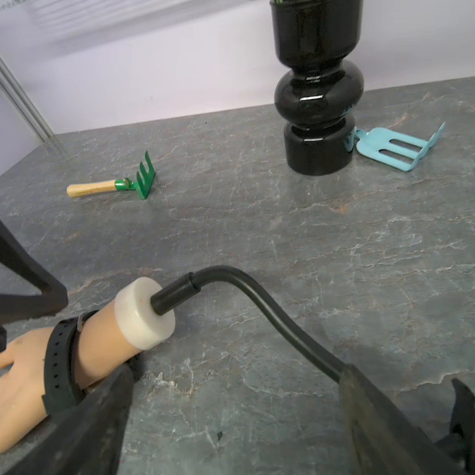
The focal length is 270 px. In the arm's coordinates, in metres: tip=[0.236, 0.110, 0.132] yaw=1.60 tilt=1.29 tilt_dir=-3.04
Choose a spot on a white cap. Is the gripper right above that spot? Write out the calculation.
White cap: at (147, 329)
Spot straight below the gripper: (280, 454)
Gap right in the picture: about -0.077 m
Gap up in the picture: about 0.057 m
Picture right, in the arm's axes = (cos(yaw), sin(yaw)) = (cos(1.60), sin(1.60)) = (-0.029, 1.000)
Picture up, in the arm's axes = (-sin(yaw), cos(yaw)) = (-1.000, -0.029)
Move = gap right * picture right + gap up * picture up = -0.077 * (-0.029, 1.000) + 0.057 * (-1.000, -0.029) = (-0.055, -0.079) m
Goal = tip + move = (0.236, 0.110) + (-0.055, -0.079) = (0.181, 0.031) m
Length of the move = sqrt((-0.055)^2 + (-0.079)^2) = 0.096 m
Lined up (within 0.02 m)? 0.096 >= 0.02, so no
